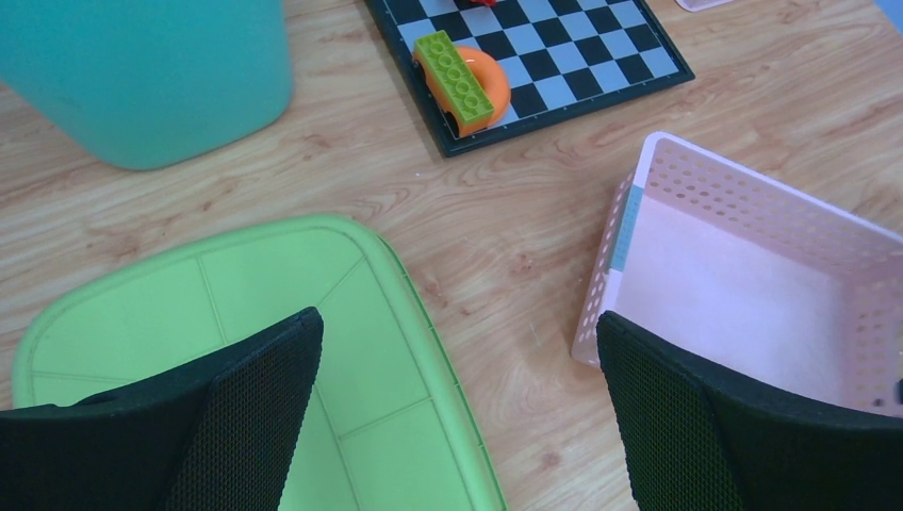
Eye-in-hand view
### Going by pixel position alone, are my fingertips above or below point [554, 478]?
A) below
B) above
B

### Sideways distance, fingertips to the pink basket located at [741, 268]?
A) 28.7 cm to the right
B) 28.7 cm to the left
A

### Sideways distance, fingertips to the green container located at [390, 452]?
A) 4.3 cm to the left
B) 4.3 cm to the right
A

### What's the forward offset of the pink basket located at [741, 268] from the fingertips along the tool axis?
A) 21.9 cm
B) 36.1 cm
A

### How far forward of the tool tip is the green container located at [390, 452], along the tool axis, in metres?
0.009 m.

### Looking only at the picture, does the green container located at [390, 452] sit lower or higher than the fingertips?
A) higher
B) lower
B

